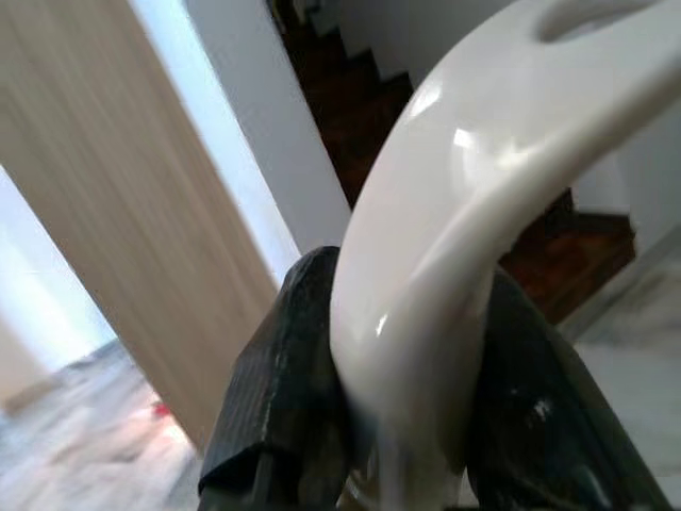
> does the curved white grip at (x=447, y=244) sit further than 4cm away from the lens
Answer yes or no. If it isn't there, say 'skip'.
yes
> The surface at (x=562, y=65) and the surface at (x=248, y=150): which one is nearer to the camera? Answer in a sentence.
Looking at the surface at (x=562, y=65) and the surface at (x=248, y=150), what sits nearer the lens is the surface at (x=562, y=65).
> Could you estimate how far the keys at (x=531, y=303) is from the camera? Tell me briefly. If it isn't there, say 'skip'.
skip
